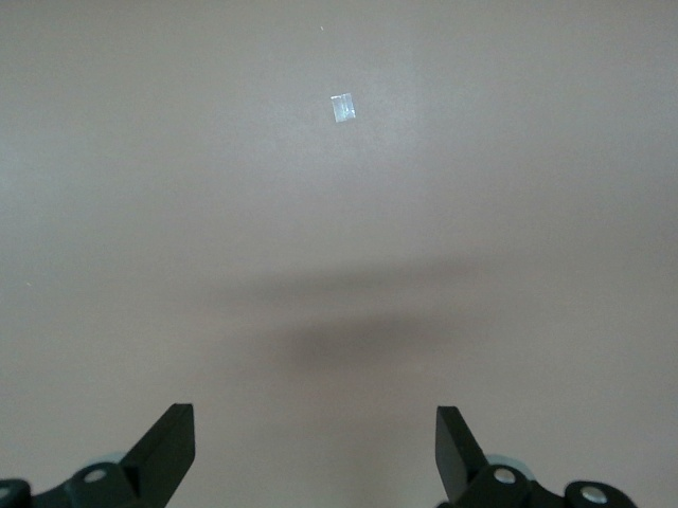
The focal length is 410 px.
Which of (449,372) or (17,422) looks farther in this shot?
(17,422)

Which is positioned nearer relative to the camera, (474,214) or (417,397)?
(474,214)

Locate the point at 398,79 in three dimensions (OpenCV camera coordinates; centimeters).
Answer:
(6.6, -20.9, 47.8)

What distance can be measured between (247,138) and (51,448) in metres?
0.54

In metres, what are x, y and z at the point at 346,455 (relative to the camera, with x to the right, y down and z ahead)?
(0.007, 0.281, 0.583)

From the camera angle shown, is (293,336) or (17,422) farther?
(17,422)

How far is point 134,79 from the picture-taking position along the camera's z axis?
1.600ft

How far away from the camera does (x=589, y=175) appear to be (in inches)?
19.45

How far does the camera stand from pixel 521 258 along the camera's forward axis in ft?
1.70

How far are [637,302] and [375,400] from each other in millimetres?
365

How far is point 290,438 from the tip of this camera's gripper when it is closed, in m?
0.46

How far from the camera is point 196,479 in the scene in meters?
0.60

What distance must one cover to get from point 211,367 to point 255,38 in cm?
42.3

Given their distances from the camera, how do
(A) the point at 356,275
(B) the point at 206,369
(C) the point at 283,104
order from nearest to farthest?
(C) the point at 283,104, (A) the point at 356,275, (B) the point at 206,369

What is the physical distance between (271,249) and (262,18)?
0.888 ft

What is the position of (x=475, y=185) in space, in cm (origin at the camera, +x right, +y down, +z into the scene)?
(16.2, -8.9, 50.1)

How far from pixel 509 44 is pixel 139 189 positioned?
47.7cm

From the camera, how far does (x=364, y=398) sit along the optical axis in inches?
22.19

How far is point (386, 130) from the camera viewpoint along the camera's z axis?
1.609ft

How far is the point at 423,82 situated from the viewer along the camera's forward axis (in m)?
0.48

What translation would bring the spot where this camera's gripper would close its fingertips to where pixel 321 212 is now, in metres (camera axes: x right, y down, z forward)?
(-0.016, -0.120, 0.349)

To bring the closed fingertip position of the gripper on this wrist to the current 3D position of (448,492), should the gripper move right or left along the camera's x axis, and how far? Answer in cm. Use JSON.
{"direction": "right", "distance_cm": 4.4}

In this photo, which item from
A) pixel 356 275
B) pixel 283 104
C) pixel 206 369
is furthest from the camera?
pixel 206 369

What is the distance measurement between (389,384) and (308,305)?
0.16m

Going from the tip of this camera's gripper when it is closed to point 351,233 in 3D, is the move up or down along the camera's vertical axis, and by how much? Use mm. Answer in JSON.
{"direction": "up", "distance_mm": 94}

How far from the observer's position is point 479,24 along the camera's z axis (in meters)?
0.46

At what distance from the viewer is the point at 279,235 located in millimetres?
521
